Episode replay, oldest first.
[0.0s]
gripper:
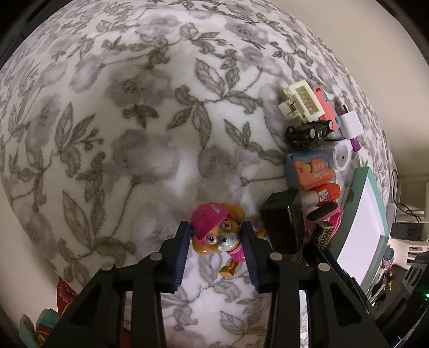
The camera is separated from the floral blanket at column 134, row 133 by 0.130 m.
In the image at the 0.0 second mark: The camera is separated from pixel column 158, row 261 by 0.072 m.
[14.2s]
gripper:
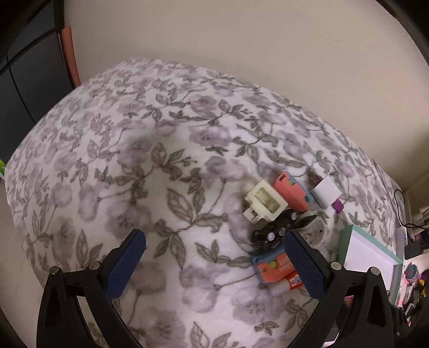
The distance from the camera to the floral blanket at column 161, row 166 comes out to 0.246 m.
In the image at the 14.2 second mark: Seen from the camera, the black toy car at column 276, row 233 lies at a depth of 0.184 m.
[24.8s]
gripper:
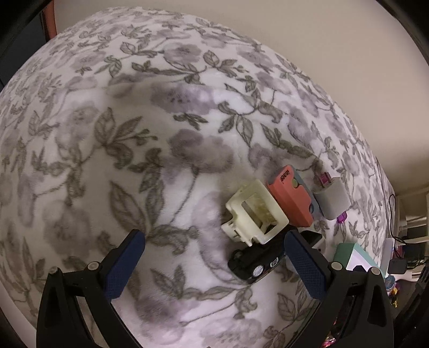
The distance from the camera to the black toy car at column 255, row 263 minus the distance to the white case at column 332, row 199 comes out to -0.044 m.
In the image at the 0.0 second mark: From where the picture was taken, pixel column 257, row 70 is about 0.169 m away.
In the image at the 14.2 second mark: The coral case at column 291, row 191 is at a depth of 0.228 m.
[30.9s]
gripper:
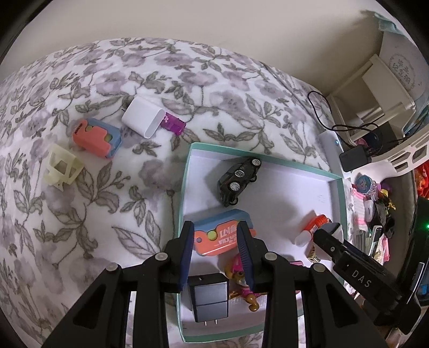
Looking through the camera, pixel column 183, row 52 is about 0.265 m away.
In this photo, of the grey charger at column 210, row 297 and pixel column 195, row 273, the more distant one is pixel column 195, row 273.
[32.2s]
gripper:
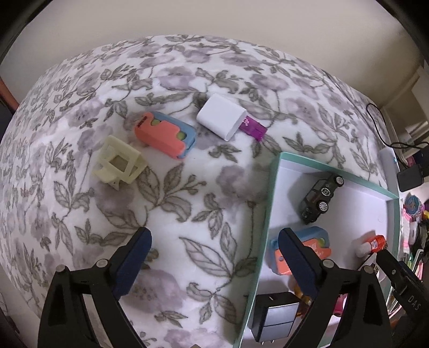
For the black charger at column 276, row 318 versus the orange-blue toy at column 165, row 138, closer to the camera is the black charger.
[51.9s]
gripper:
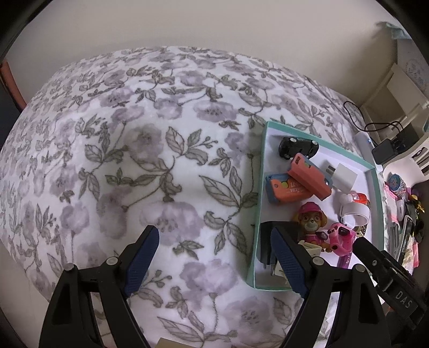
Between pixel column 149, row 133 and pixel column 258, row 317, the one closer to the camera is pixel column 258, row 317.
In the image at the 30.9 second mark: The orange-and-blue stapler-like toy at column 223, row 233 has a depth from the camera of 0.168 m.
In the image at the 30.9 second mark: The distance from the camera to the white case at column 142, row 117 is 0.172 m.
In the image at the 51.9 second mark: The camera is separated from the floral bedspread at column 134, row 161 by 0.215 m.
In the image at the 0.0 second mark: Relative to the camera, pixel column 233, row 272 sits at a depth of 0.123 m.
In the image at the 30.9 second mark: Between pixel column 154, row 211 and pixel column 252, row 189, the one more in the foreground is pixel column 154, row 211.
